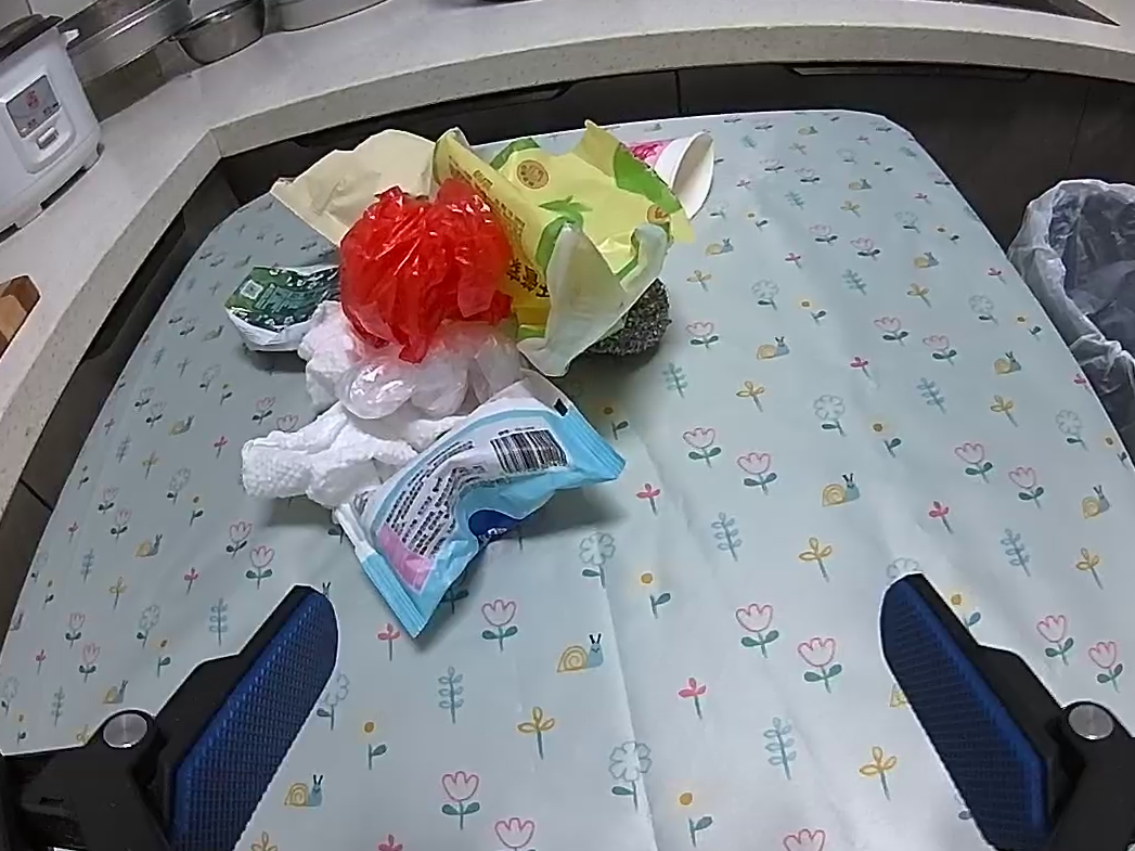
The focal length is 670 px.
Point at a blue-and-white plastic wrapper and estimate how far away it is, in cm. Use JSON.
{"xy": [416, 529], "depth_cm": 25.8}
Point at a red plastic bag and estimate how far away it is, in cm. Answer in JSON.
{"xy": [423, 265], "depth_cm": 27.9}
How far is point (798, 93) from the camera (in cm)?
61.1
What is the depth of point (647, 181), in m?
0.349
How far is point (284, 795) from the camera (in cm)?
22.6
